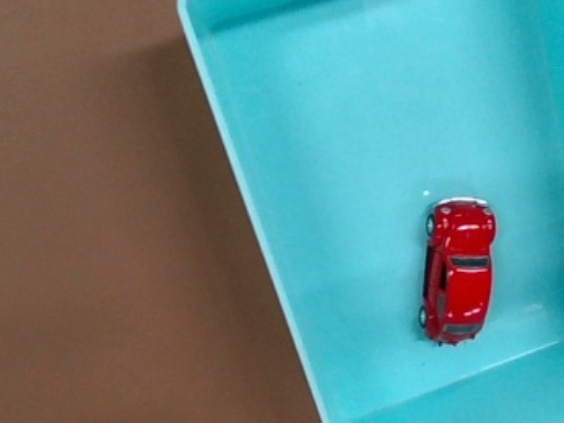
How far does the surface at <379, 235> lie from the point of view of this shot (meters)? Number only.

0.449

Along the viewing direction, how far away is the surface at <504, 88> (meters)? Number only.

0.442

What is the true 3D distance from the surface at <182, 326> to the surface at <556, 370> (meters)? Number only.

0.279

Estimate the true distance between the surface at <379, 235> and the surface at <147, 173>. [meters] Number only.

0.163

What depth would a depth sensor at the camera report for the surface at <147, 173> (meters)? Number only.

0.427

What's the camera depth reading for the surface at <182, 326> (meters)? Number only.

0.447

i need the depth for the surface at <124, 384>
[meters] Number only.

0.449

